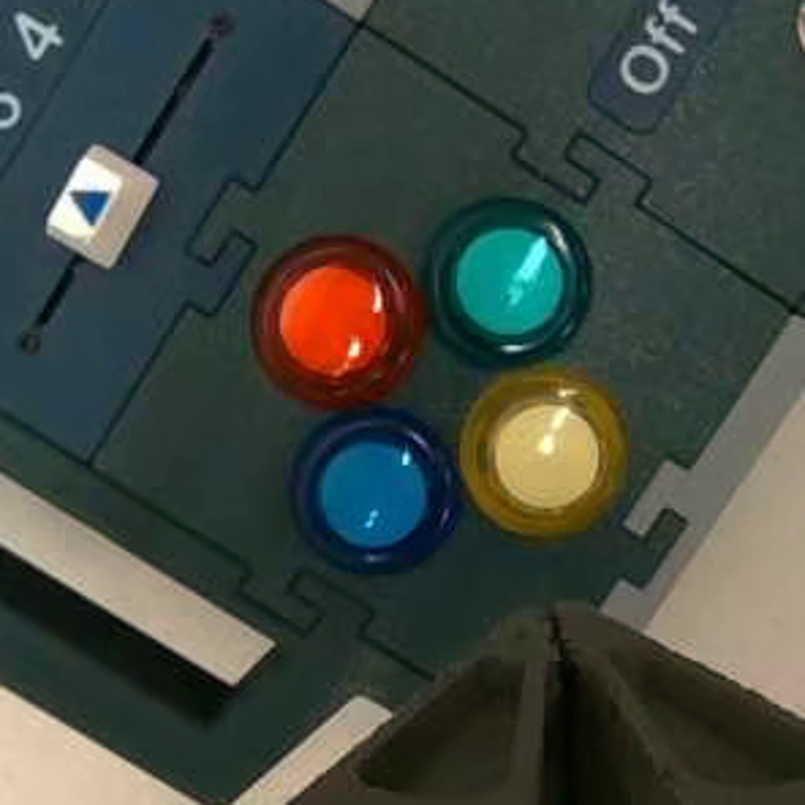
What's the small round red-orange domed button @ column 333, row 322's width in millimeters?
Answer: ~32 millimeters
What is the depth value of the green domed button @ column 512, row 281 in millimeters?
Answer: ~219 millimeters
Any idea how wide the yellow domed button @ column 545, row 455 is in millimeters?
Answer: ~32 millimeters
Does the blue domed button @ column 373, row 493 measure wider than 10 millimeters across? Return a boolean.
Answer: true
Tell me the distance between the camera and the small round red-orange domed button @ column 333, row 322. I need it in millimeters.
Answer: ~220 millimeters
